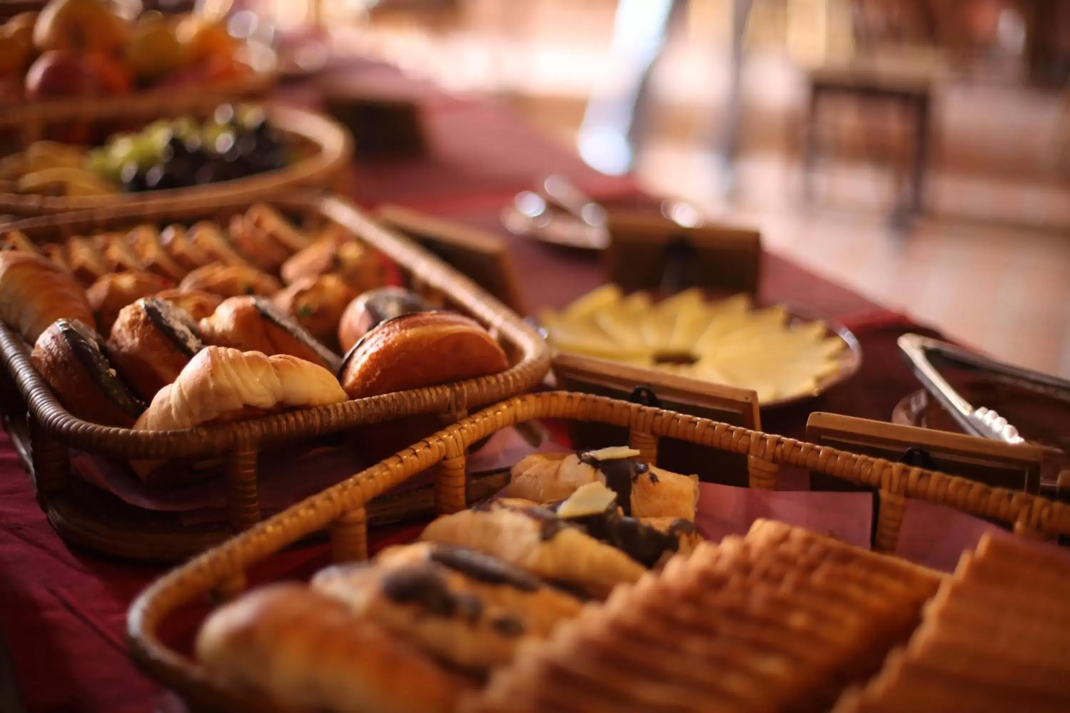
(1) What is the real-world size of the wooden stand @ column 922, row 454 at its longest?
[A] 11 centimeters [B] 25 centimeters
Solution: [A] 11 centimeters
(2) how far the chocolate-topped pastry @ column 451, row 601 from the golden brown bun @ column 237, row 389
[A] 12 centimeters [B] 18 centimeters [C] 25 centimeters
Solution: [B] 18 centimeters
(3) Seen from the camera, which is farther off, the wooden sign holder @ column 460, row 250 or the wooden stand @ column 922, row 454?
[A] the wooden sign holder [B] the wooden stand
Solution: [A] the wooden sign holder
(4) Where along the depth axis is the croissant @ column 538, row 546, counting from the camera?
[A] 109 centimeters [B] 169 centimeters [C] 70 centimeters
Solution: [C] 70 centimeters
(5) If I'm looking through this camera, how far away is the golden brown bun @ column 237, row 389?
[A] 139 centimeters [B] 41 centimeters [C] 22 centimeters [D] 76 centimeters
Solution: [D] 76 centimeters
